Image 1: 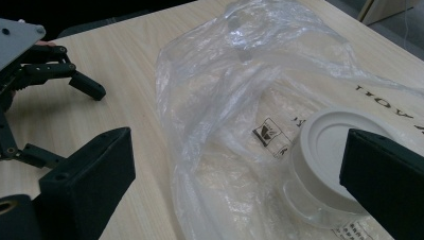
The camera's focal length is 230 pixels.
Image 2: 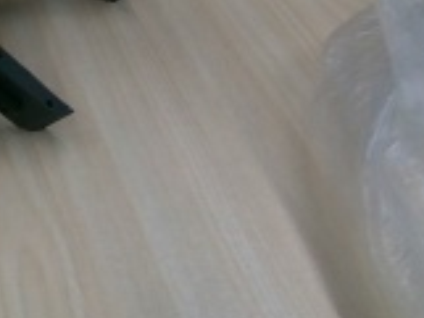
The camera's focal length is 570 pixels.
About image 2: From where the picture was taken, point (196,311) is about 20.6 cm away.
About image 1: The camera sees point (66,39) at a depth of 37.5 cm.
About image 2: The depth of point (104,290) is 20.7 cm.
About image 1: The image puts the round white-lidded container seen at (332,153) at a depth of 16.8 cm.
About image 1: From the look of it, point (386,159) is 7.2 cm from the camera.
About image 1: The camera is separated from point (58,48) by 26.7 cm.
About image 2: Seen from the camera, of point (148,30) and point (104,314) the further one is point (148,30).
